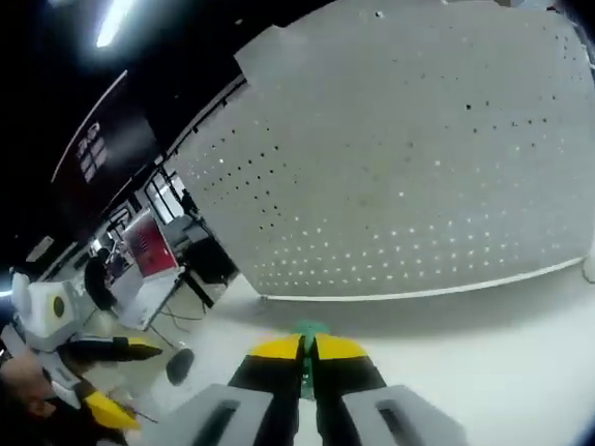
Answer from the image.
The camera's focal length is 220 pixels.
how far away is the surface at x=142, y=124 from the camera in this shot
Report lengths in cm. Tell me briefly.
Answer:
Seen from the camera, the surface at x=142, y=124 lies at a depth of 45.1 cm.
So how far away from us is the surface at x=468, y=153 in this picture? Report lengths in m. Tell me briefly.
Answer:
The surface at x=468, y=153 is at a depth of 0.171 m.
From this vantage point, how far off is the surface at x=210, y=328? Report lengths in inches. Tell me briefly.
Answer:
Along the camera's viewing axis, the surface at x=210, y=328 is 19.2 in out.
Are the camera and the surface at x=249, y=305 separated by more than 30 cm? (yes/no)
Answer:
Yes.
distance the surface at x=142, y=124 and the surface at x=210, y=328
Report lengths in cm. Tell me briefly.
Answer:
Measured point to point, the surface at x=142, y=124 and the surface at x=210, y=328 are 58.7 cm apart.
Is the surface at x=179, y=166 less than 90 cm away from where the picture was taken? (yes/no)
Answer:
Yes.
